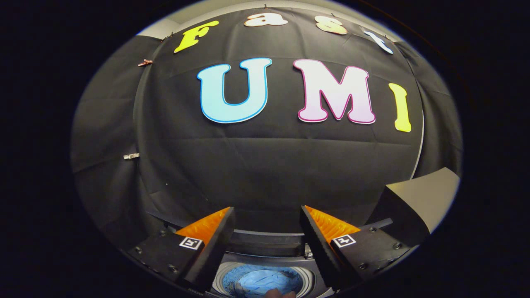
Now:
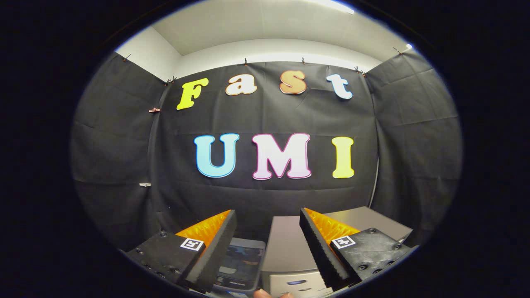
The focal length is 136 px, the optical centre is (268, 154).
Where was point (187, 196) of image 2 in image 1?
[198, 148]
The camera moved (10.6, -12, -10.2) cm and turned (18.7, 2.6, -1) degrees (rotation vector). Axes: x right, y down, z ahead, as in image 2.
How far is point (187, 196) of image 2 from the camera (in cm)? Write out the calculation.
Same point in image 1: (198, 148)
Lens distortion: too large to triangulate
Depth ~ 59.0 cm
